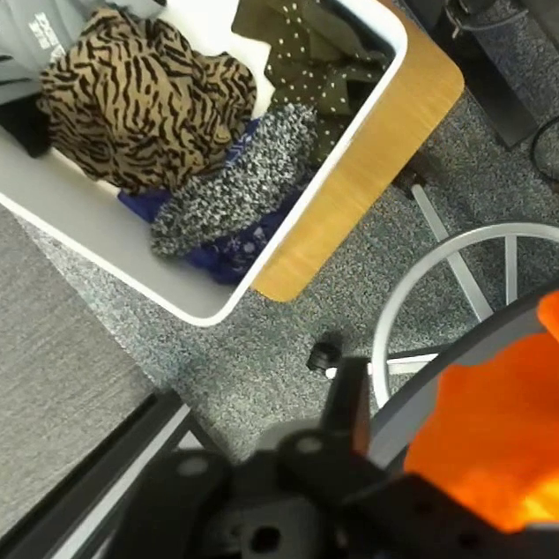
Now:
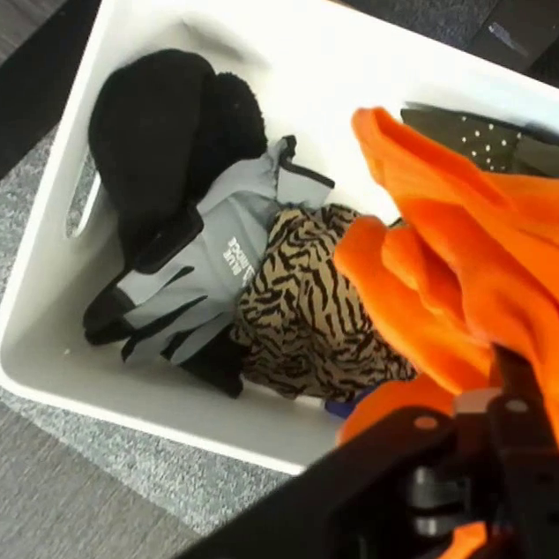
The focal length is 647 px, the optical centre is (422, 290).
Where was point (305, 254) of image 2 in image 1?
[106, 49]
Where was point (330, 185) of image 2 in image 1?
[159, 2]
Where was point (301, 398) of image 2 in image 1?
[101, 183]
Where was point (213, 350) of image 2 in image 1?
[22, 110]
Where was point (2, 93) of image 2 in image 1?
out of view
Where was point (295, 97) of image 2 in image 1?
out of view
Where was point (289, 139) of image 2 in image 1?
out of view
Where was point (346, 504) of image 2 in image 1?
on the gripper
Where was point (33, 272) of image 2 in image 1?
out of view
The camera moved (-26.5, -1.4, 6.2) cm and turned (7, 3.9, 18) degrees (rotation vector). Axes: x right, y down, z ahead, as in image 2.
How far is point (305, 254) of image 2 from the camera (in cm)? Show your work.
In image 1: (106, 49)
Lens distortion: small
With the camera's turn undone = (106, 49) rotated by (-7, -3.9, -18) degrees = (12, 242)
Disparity in x = 12 − 305 = -293 px
Pixels from centre = 12 − 422 = -410 px
Depth = (focal length × move right − pixels from centre × move ahead) ÷ disparity = (647 × (-26.5) − (-410) × 6.2) ÷ (-293) = (-17145.5 − (-2542)) ÷ (-293) = -14603.5 ÷ (-293) = 49.8 cm
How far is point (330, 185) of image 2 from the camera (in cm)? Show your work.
In image 1: (159, 2)
Lens distortion: small
With the camera's turn undone = (159, 2) rotated by (-7, -3.9, -18) degrees = (53, 183)
Disparity in x = 53 − 330 = -277 px
Pixels from centre = 53 − 422 = -369 px
Depth = (focal length × move right − pixels from centre × move ahead) ÷ disparity = (647 × (-26.5) − (-369) × 6.2) ÷ (-277) = (-17145.5 − (-2287.8)) ÷ (-277) = -14857.7 ÷ (-277) = 53.6 cm
